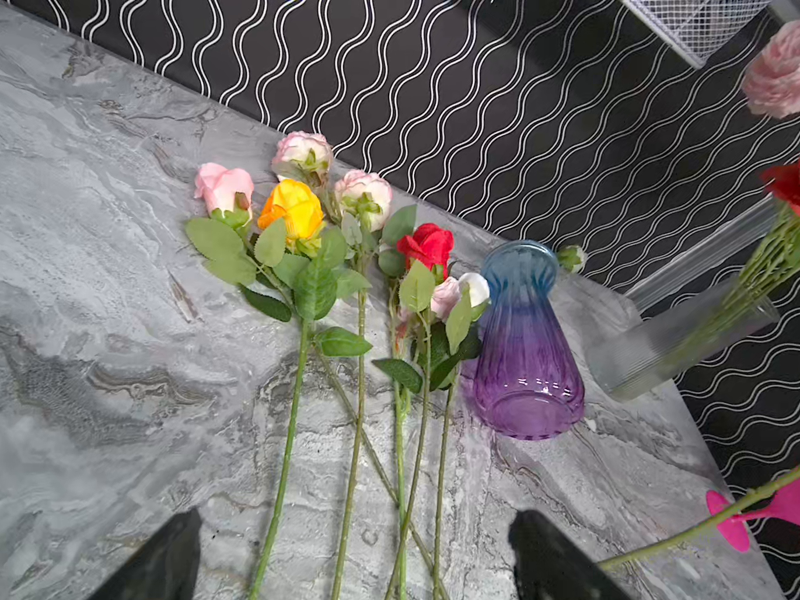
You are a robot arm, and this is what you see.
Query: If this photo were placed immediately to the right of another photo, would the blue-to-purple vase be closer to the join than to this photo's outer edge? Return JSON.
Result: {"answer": "no"}
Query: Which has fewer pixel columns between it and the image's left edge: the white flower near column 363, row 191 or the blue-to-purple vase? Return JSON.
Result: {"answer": "the white flower"}
